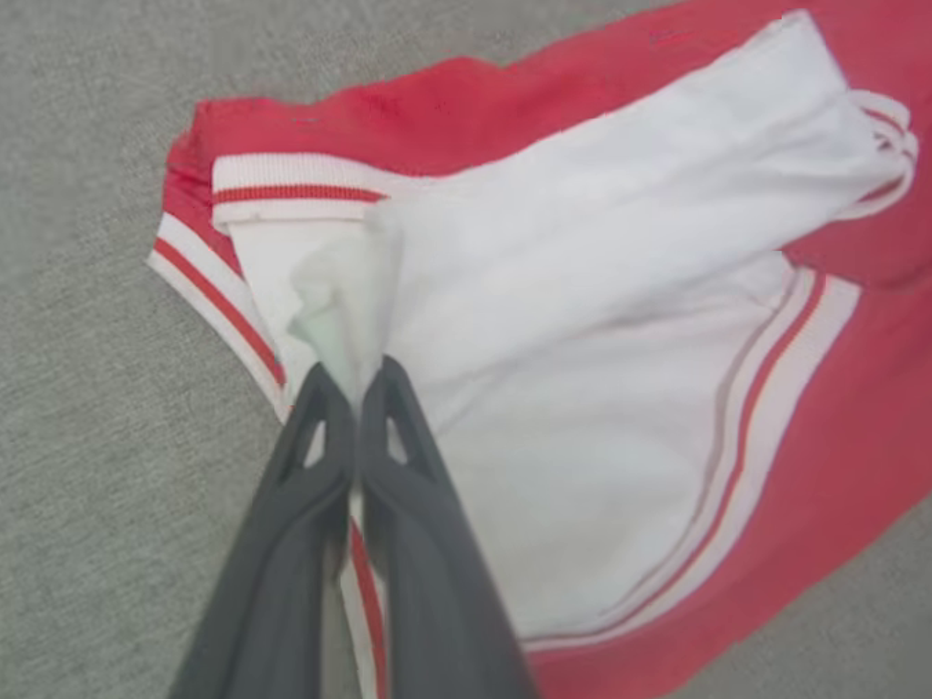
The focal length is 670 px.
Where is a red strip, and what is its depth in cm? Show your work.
Position in the image: (258, 193)
Opposite edges: (214, 194), (382, 193)
Size in the image = √((382 - 214)² + (194 - 193)²) = 168 px
Actual size ≈ 4.5 cm
Depth = focal length · actual size / size in the image = 670 · 4.5 / 168 = 17.9 cm
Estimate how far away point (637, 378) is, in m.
0.18
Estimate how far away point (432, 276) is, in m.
0.17
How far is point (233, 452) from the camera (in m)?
0.18
